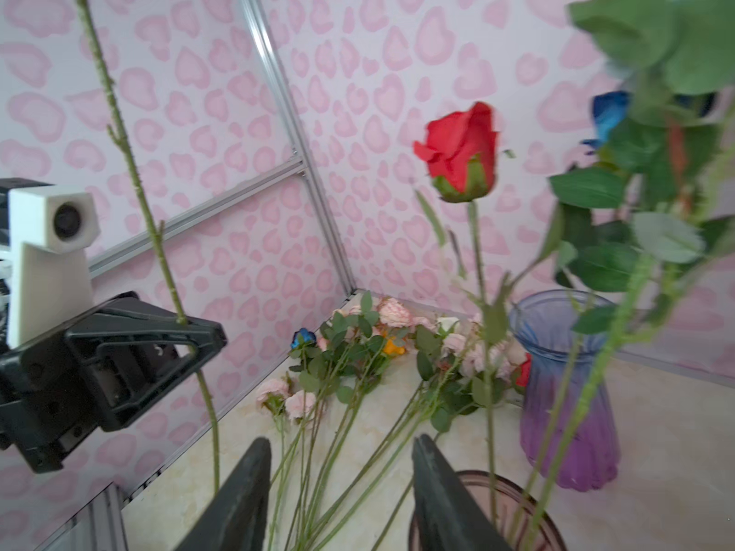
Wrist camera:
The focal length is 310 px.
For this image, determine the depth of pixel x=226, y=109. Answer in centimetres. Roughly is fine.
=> 68 cm.
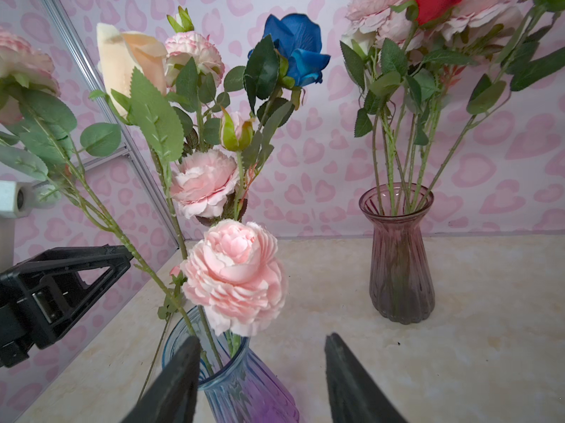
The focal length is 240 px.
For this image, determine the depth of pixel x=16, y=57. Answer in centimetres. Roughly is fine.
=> 14 cm.
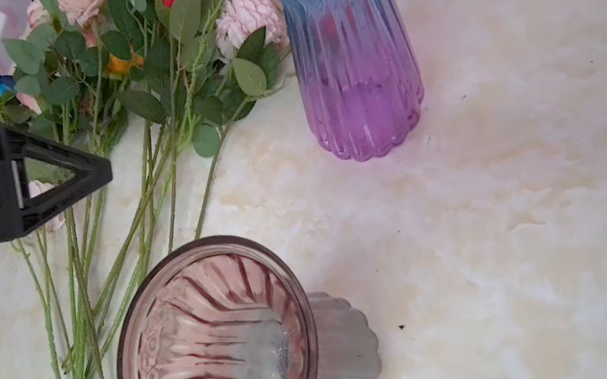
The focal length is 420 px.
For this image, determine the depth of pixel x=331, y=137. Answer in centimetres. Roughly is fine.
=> 38 cm.
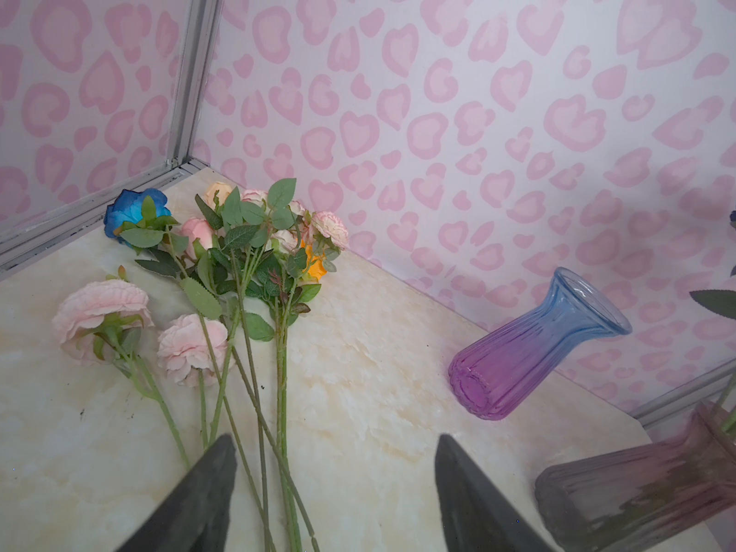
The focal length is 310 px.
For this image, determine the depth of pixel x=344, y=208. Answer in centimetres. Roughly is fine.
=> 63 cm.
